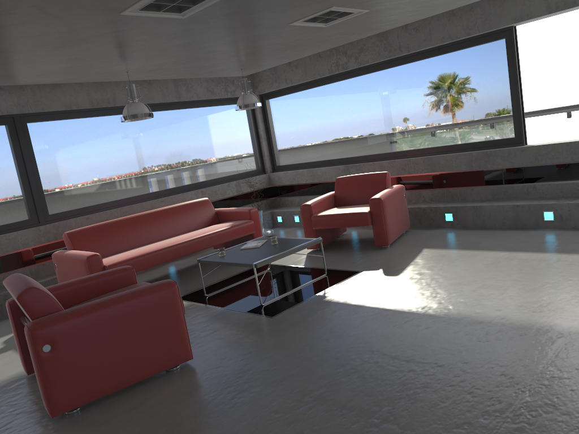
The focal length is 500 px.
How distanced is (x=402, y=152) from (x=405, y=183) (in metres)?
0.48

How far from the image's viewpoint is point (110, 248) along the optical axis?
6448 millimetres

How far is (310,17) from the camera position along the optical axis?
15.5 feet

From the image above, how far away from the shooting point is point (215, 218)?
25.1 ft

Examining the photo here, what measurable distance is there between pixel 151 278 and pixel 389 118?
4.28 m

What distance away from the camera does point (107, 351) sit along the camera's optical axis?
3417 millimetres

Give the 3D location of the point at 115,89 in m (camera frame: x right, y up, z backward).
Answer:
(-2.60, 1.90, -7.46)

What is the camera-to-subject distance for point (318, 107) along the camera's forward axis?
8695 millimetres

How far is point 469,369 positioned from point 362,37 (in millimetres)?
4513

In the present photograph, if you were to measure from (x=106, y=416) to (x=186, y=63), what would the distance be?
4.17m

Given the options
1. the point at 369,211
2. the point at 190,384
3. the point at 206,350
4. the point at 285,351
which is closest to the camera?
the point at 190,384

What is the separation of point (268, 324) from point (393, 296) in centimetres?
115

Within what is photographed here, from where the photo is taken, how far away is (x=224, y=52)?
5.76 m

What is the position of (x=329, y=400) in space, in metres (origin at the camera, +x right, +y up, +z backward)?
(0.24, -1.09, -2.97)

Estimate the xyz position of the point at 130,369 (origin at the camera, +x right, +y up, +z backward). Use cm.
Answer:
(-111, -107, -352)

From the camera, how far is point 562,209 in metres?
5.83

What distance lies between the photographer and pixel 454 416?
8.56 ft

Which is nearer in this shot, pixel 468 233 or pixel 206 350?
pixel 206 350

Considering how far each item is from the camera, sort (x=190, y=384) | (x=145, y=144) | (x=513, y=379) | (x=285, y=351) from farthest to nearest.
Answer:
(x=145, y=144) > (x=285, y=351) > (x=190, y=384) > (x=513, y=379)

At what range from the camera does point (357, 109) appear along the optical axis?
816 cm

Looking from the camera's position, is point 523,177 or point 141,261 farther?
point 523,177

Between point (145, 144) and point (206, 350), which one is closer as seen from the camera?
point (206, 350)

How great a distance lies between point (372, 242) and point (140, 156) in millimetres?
3869
